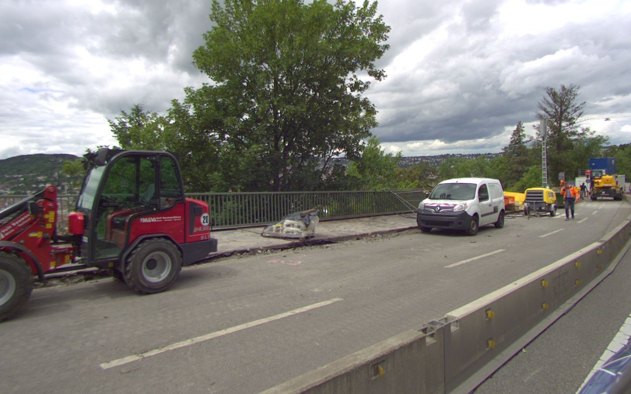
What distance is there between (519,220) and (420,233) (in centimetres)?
654

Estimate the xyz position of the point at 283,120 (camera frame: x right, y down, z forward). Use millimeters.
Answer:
(-1233, -2804, 14460)

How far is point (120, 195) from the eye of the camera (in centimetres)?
513

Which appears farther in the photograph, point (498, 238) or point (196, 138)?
point (196, 138)

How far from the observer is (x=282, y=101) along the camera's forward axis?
508 inches

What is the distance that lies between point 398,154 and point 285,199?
18755 mm

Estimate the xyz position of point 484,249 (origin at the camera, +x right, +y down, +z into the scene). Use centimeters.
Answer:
(395, 117, 908)

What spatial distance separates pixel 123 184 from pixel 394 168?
30543mm

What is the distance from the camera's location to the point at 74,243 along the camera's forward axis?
17.1 ft

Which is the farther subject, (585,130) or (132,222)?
(585,130)

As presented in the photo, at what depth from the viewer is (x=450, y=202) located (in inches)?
470

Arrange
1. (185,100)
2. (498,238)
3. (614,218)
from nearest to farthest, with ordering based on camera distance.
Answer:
(498,238) → (185,100) → (614,218)

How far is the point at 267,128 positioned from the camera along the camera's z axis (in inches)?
626

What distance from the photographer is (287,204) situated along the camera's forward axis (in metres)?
14.7

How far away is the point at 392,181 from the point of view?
111 ft

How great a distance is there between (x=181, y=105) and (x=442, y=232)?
9.98 m

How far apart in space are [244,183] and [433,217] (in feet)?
21.5

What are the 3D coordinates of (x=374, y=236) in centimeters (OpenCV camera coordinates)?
(172, 112, 1130)

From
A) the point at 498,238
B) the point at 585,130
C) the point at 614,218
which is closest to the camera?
the point at 498,238

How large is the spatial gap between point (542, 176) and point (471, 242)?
154ft

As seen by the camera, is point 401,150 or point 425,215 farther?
point 401,150

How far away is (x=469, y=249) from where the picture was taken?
360 inches

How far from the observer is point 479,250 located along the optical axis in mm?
9029
